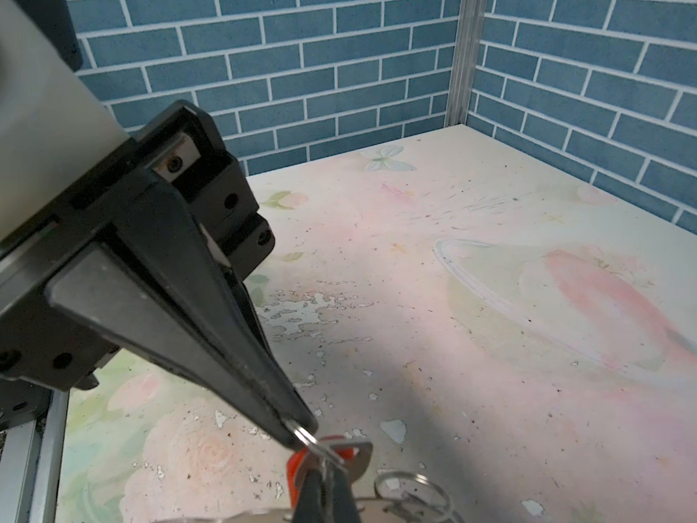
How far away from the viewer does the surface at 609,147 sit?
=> ~596 millimeters
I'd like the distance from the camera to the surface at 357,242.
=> ~494 millimeters
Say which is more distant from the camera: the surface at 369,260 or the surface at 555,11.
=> the surface at 555,11
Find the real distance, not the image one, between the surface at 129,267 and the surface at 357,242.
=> ~397 millimeters
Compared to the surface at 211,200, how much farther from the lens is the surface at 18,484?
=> ~126 millimeters
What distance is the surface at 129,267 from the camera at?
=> ~105 millimeters
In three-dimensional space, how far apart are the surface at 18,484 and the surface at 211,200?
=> ~300 millimeters
